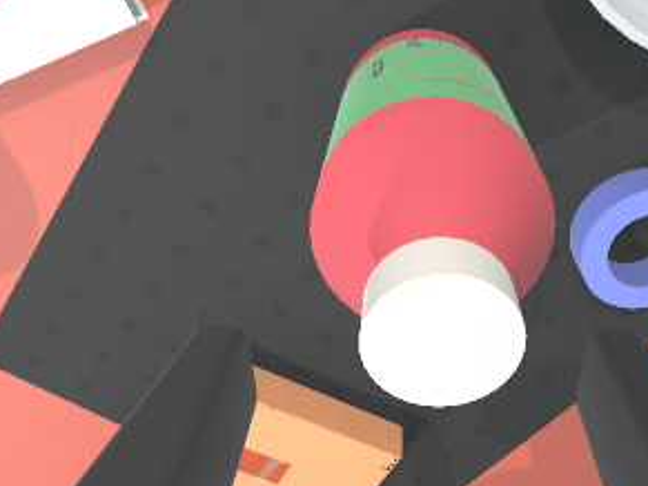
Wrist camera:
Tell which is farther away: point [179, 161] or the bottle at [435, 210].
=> point [179, 161]
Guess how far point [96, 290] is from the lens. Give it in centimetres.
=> about 27.8 cm
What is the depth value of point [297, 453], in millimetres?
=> about 283 mm
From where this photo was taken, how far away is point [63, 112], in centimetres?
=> about 24.3 cm
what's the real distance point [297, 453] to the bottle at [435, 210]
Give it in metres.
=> about 0.201 m
